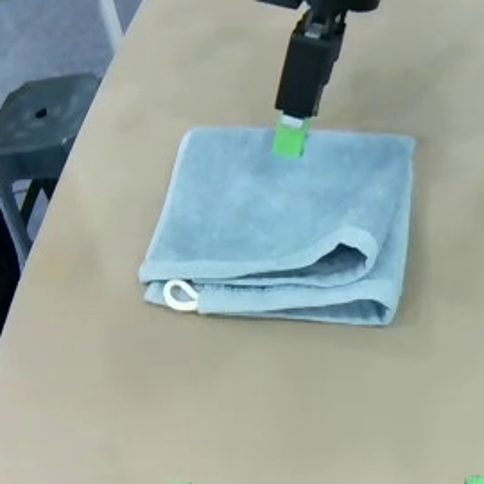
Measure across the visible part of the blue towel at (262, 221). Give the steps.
Actual size ≈ 19.7 cm
Edges: (162, 214), (407, 232)
Size in the image = √((407 - 162)² + (232 - 214)²) = 246 px
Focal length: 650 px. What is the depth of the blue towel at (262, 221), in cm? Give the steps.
Depth = focal length × actual size / size in the image = 650 × 19.7 / 246 = 52.1 cm
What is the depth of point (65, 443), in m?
0.41
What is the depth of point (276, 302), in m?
0.46
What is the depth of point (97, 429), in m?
0.42
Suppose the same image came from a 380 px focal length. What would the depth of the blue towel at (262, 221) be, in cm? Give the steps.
Depth = focal length × actual size / size in the image = 380 × 19.7 / 246 = 30.4 cm
